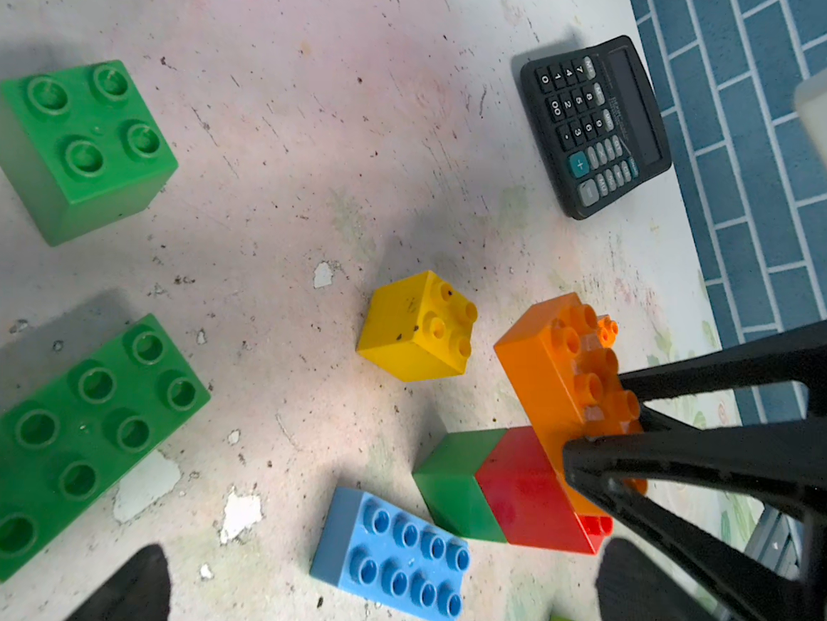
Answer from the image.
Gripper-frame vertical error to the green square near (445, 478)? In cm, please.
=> down: 7.7cm
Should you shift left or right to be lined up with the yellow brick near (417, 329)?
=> right
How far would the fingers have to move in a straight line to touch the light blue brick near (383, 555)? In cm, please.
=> 9.8cm
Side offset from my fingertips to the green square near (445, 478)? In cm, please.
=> right: 2.6cm
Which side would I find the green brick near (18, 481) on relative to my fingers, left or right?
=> left
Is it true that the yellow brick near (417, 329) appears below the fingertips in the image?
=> no
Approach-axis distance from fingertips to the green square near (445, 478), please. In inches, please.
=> 3.3in
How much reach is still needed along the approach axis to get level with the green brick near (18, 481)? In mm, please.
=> 21mm
